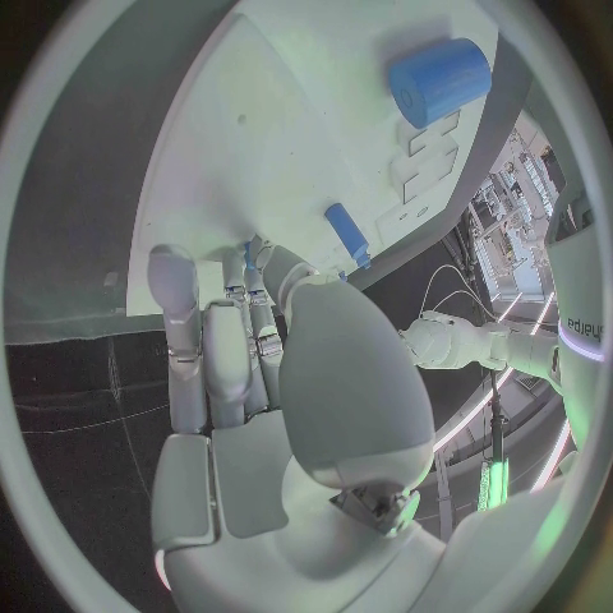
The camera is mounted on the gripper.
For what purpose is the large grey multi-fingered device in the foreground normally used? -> Grasping and manipulating objects
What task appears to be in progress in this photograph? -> Handling blue cylindrical pieces on a white board
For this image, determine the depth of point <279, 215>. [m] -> 0.131
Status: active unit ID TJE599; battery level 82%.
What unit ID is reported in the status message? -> TJE599
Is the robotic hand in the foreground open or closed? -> The hand is partly closed, with the thumb brought towards the fingers.
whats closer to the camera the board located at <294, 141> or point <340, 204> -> board located at <294, 141>
